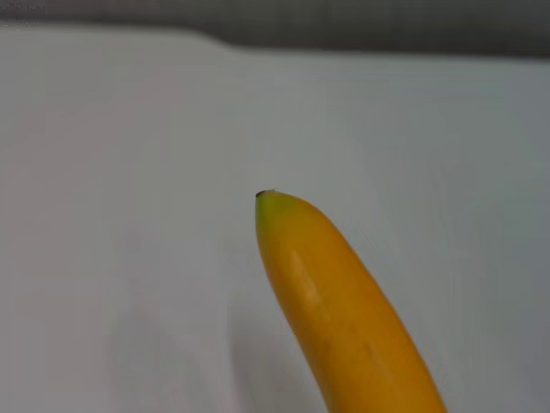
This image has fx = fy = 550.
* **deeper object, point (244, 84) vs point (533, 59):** point (533, 59)
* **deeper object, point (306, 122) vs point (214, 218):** point (306, 122)
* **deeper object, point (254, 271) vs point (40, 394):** point (254, 271)
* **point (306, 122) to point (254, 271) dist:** 16 centimetres
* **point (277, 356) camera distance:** 29 centimetres
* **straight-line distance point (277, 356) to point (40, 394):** 12 centimetres
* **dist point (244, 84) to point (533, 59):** 32 centimetres
